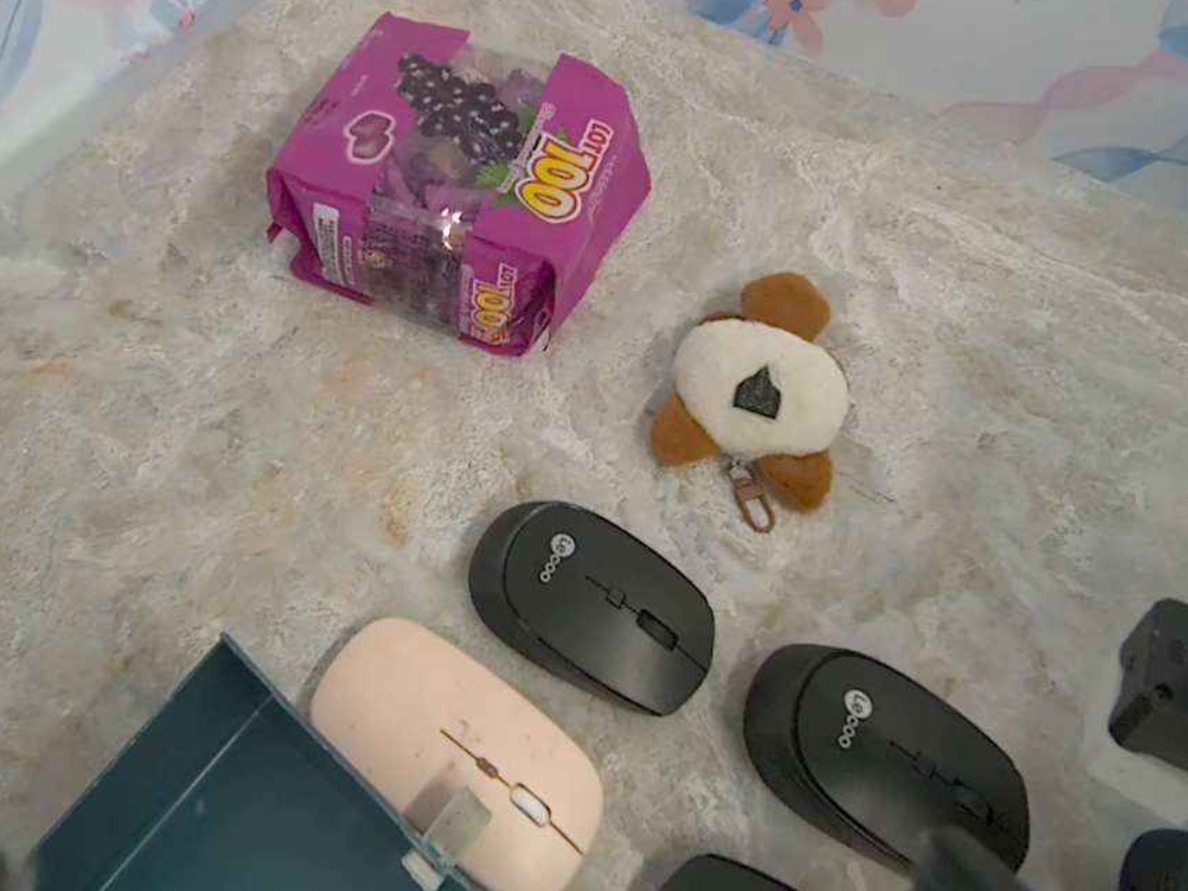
**Question:** Which of the pink mouse at column 424, row 721 or the black mouse at column 870, row 756 could be slid left, as the camera sees it, without getting any closer to the other?
**Answer:** the pink mouse

**Question:** From the camera's view, which of left or right makes the statement 'the pink mouse at column 424, row 721 lies to the ___ of the black mouse at column 870, row 756' untrue?
**Answer:** right

